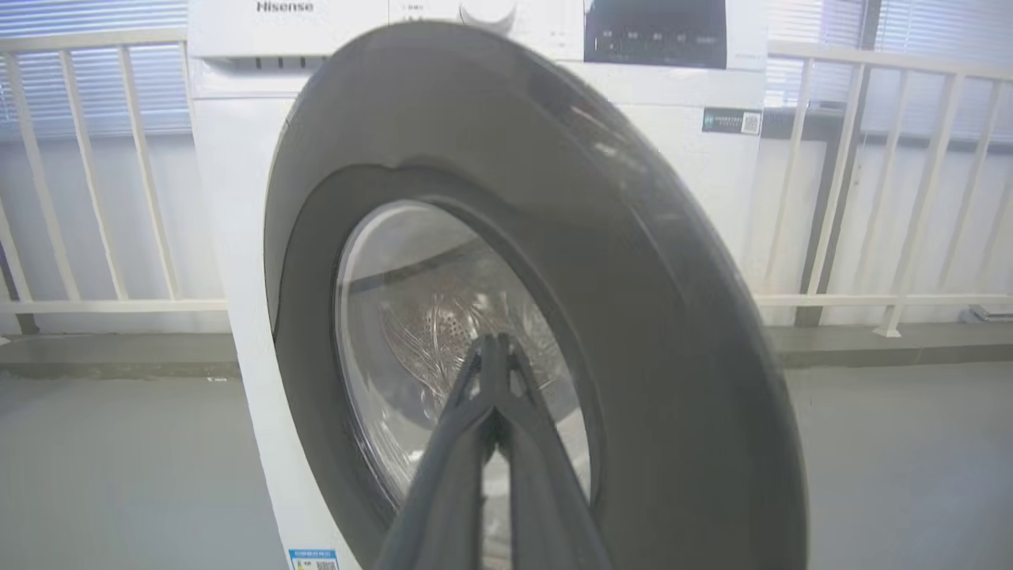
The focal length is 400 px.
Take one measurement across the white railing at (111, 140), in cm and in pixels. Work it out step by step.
Actual span ≈ 76.8 cm
Edge pixels: (111, 33), (113, 312)
Span in pixels = √((113 − 111)² + (312 − 33)²) = 279 px
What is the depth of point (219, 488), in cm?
78.4
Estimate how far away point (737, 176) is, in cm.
42.1
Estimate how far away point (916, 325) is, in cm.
136.3
